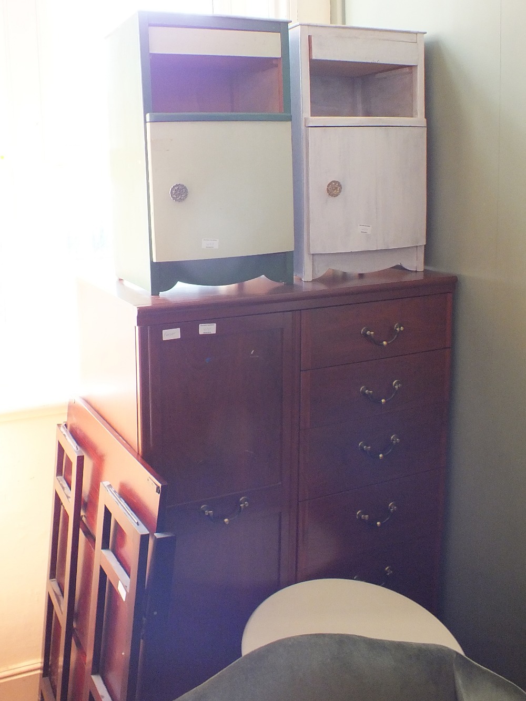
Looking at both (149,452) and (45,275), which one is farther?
(45,275)

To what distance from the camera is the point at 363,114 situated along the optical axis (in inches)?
75.4

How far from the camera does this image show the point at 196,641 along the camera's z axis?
1521 millimetres

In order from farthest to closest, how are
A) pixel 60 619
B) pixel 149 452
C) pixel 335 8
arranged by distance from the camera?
1. pixel 335 8
2. pixel 60 619
3. pixel 149 452

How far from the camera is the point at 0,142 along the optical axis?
1705mm

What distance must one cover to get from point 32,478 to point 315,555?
79cm

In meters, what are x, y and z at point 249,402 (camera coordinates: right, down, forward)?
(-0.03, 0.11, 1.49)

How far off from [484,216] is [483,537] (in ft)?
2.63

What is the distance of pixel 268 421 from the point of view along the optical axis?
1.53m

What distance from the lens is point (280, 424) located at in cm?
154

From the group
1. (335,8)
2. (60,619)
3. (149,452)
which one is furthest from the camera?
(335,8)

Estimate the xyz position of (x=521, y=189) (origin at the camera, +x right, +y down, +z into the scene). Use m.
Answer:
(0.57, -0.36, 1.54)

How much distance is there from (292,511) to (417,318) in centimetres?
55

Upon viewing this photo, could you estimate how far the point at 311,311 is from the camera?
1527mm

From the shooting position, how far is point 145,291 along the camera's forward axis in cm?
149

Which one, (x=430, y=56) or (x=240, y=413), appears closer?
(x=240, y=413)

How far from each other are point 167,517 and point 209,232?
601mm

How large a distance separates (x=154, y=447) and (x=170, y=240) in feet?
1.38

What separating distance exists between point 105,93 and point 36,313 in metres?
0.60

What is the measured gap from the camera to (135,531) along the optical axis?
1236 millimetres

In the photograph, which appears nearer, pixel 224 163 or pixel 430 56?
pixel 224 163

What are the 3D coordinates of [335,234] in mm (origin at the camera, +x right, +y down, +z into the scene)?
(172, -276, 1646)

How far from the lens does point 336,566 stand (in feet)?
5.55
